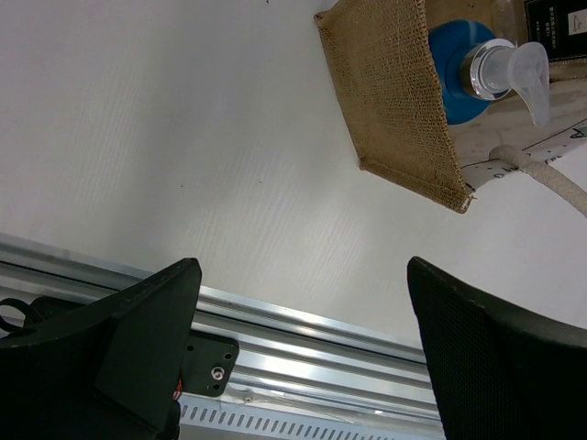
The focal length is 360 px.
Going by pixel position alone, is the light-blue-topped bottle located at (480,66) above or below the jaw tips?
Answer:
above
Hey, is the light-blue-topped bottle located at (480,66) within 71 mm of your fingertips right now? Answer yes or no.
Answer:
no
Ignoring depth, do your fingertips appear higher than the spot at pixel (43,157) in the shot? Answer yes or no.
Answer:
no
